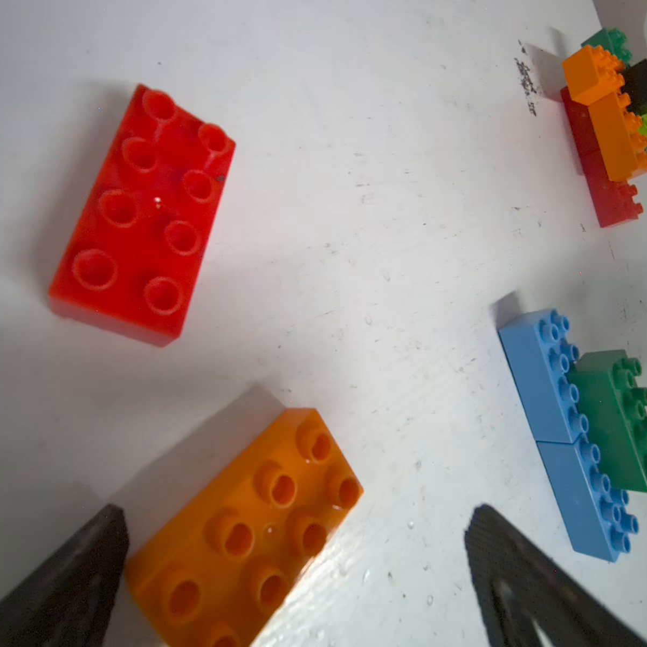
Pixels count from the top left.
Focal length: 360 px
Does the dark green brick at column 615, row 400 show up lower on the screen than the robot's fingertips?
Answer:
nope
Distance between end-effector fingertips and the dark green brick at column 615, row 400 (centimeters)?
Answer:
18.9
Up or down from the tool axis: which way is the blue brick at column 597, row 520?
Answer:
down
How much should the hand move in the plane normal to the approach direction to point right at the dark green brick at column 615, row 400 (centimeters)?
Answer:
right by 16.5, then down by 3.3
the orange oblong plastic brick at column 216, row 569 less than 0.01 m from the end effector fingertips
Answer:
nope
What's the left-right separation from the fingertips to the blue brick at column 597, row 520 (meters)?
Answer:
right by 0.160
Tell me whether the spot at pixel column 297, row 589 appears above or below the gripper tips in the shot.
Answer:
below
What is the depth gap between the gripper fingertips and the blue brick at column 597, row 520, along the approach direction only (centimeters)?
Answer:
6.3
